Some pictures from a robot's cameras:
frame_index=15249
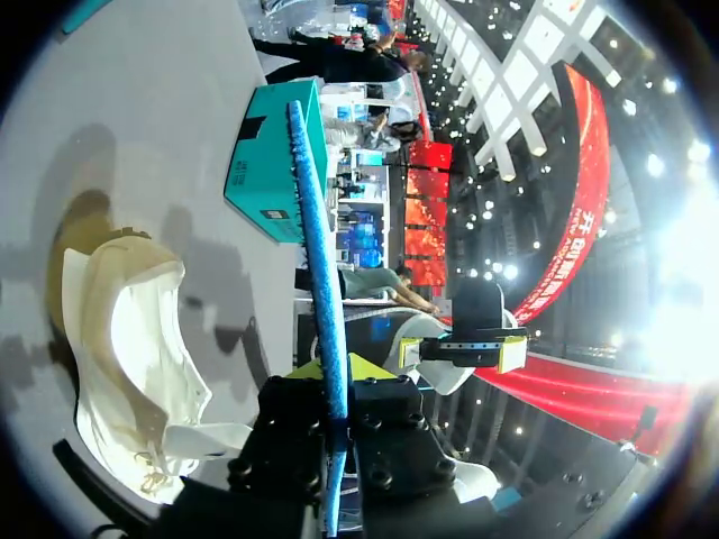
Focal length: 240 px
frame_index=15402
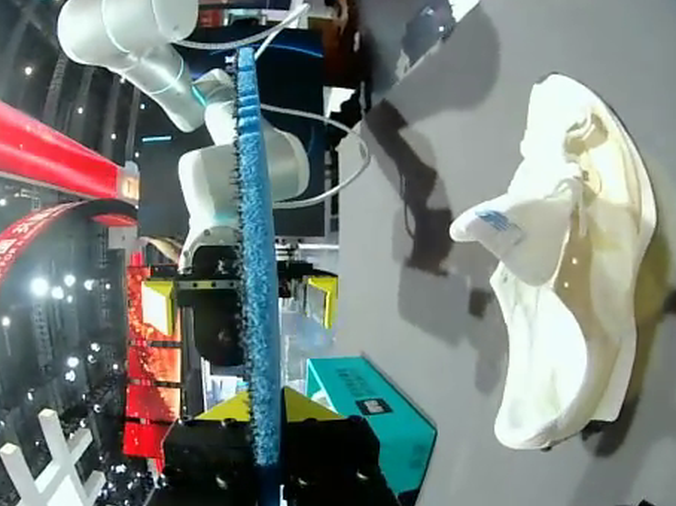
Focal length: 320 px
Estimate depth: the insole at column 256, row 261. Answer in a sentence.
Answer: The insole at column 256, row 261 lies at roughly 8 cm from the camera.
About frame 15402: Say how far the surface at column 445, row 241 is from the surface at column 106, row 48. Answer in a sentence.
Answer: Taking depth into account, the surface at column 445, row 241 and the surface at column 106, row 48 are 54 cm apart.
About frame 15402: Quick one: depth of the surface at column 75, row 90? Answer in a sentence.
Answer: Looking through the camera, the surface at column 75, row 90 is about 396 cm away.
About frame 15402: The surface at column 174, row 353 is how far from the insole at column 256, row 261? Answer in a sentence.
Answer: The distance separating the insole at column 256, row 261 and the surface at column 174, row 353 is roughly 757 cm.
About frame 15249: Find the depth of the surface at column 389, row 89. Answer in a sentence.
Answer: The surface at column 389, row 89 appears at a camera distance of 524 cm.
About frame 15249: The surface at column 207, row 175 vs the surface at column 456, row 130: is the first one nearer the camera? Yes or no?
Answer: yes
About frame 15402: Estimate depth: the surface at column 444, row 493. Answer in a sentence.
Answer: The surface at column 444, row 493 lies at roughly 36 cm from the camera.
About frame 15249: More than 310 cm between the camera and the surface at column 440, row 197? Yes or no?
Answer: yes
